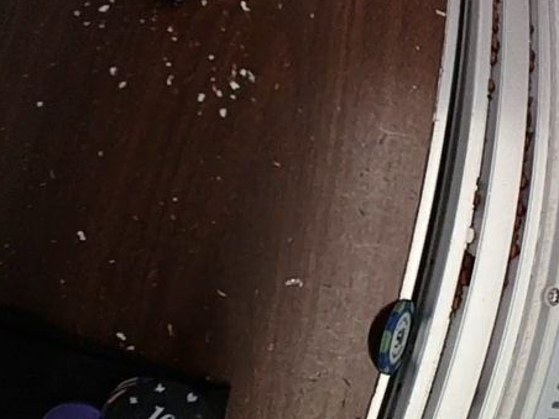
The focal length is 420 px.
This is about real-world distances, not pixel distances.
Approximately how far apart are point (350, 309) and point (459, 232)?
70 mm

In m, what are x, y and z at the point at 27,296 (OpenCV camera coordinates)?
(-0.122, 0.040, 0.173)

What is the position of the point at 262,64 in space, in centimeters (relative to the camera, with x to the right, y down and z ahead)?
(-0.8, -7.2, 19.9)

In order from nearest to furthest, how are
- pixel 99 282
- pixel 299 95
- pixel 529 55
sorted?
pixel 99 282 → pixel 299 95 → pixel 529 55

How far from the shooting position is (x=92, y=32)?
19.1 cm

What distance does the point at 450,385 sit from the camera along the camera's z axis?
0.191m

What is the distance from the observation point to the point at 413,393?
18.9 centimetres

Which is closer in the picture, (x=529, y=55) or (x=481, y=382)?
(x=481, y=382)

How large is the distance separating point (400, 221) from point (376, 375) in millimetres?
76

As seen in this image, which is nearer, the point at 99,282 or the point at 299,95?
the point at 99,282

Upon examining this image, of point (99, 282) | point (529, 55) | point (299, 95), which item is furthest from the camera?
point (529, 55)

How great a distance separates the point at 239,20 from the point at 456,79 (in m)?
0.123

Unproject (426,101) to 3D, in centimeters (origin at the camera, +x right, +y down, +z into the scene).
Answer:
(7.8, -5.8, 20.8)

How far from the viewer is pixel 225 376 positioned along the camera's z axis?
18.0cm

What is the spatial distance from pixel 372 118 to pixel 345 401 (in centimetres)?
14.1

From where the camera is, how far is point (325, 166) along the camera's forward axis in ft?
0.647

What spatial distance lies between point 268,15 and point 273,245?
0.119 m

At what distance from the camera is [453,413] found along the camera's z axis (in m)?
0.189

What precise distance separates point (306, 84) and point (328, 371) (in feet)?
0.459

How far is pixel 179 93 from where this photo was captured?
0.633 ft

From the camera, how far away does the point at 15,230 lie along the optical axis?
0.176 meters

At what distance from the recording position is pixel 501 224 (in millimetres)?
205

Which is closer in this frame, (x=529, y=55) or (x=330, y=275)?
(x=330, y=275)
